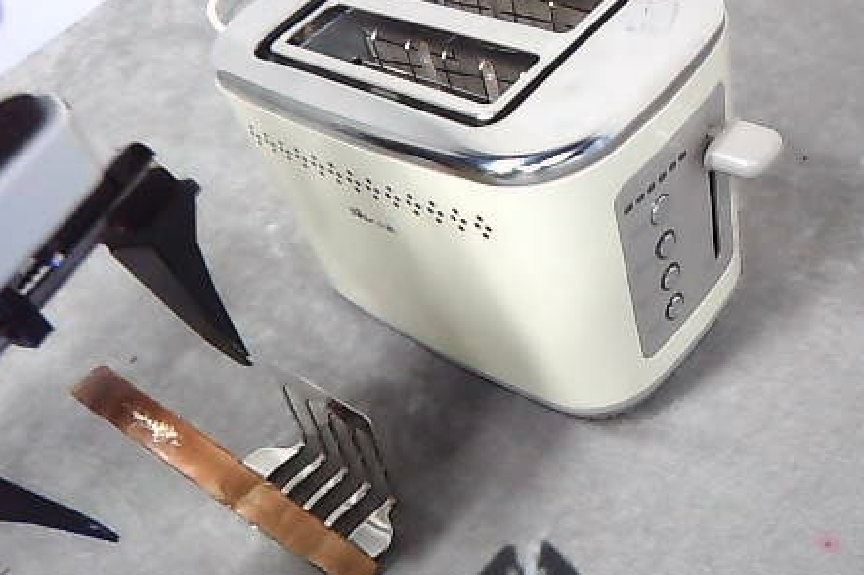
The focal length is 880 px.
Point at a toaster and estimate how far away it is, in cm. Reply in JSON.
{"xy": [491, 145], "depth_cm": 34.7}
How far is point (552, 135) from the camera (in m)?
0.342
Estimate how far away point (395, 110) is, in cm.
37.6
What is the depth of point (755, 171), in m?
0.377
